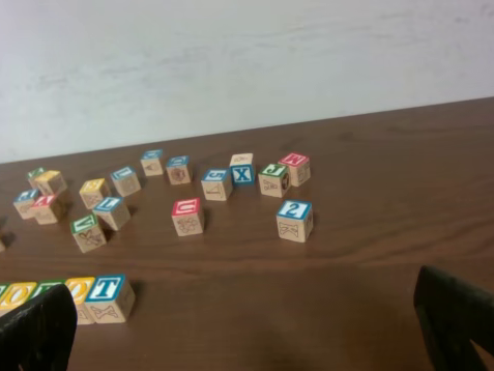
the wooden block at [295, 211] aperture needed: 35 mm
width of the cube at [187, 210]: 35 mm
